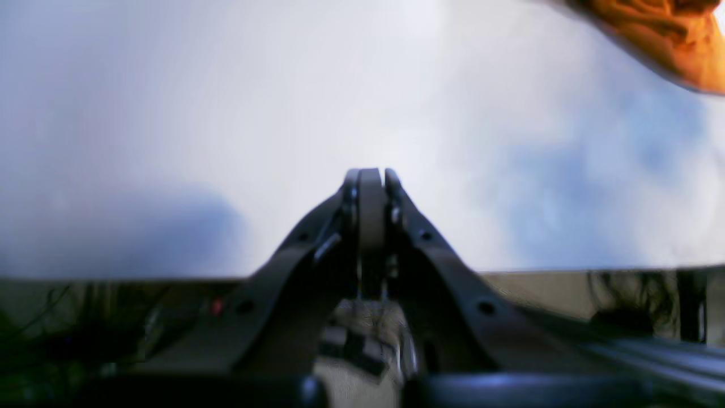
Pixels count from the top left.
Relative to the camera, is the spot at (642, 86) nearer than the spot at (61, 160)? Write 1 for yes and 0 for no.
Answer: 0
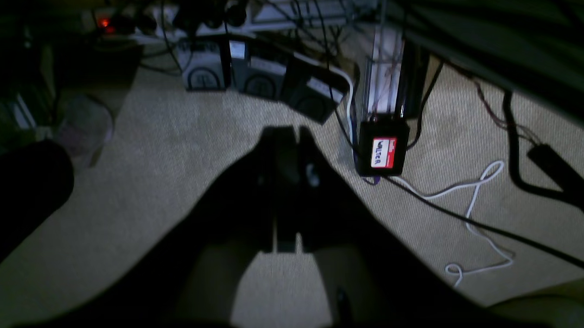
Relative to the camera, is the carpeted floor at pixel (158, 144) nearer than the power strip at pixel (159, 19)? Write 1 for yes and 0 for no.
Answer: 0
